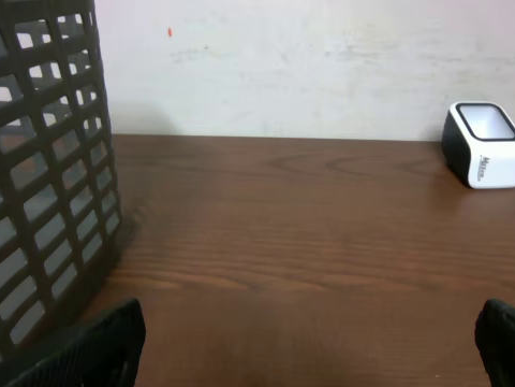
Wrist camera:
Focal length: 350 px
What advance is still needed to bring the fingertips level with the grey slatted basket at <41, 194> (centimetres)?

12.4 cm.

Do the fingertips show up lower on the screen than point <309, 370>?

No.

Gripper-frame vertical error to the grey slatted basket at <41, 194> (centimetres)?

Down: 2.3 cm.

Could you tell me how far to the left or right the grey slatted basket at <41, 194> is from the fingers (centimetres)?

Left: 16.9 cm.

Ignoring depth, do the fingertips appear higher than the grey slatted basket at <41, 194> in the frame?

No.

